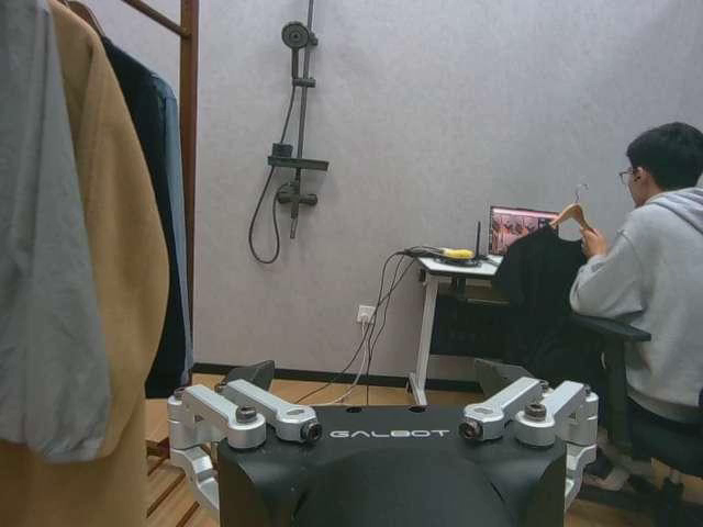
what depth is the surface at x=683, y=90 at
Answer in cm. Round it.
208 cm
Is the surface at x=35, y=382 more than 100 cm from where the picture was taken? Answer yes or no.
no
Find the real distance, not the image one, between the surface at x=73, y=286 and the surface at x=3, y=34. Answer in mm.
332 mm
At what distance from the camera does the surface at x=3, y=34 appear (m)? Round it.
0.55 m
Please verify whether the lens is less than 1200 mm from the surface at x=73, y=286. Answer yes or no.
yes
